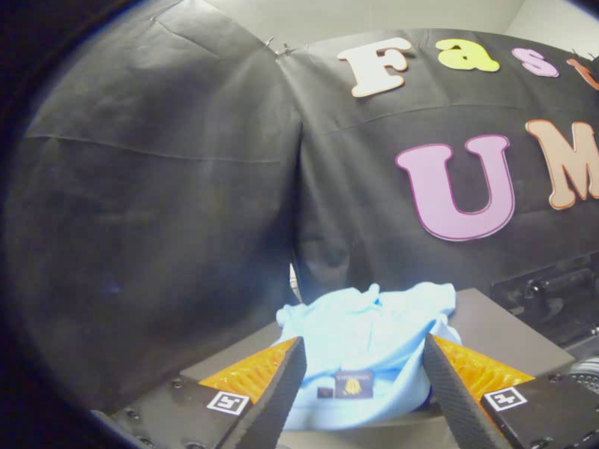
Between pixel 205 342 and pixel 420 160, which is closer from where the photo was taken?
pixel 205 342

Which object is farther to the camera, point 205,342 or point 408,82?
point 408,82

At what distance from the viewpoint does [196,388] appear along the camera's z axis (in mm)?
72

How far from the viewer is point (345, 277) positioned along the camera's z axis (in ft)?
2.149

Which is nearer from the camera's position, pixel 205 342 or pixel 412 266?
pixel 205 342

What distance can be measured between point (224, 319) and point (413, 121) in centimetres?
74.9

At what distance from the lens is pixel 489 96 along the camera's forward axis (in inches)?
19.14

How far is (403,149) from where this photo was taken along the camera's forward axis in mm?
614

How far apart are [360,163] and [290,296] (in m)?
0.465

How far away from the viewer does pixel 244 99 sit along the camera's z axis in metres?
0.635

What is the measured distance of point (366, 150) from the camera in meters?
0.668

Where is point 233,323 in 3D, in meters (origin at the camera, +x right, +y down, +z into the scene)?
(-0.149, 0.224, 0.460)

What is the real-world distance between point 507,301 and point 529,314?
0.241ft

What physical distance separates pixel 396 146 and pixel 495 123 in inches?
12.59

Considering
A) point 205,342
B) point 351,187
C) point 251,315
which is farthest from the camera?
point 351,187

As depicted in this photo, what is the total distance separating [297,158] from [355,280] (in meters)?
0.445

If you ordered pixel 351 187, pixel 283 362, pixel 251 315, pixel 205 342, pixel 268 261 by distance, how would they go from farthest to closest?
pixel 351 187
pixel 268 261
pixel 251 315
pixel 205 342
pixel 283 362

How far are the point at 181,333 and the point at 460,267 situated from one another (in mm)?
669

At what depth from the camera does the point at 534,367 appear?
8.5cm

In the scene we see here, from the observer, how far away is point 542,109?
395 millimetres

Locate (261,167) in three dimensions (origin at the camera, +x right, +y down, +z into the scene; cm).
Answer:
(-10.4, -16.6, 61.6)

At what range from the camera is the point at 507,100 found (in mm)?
458

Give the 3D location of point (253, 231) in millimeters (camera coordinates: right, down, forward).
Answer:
(-107, 18, 564)
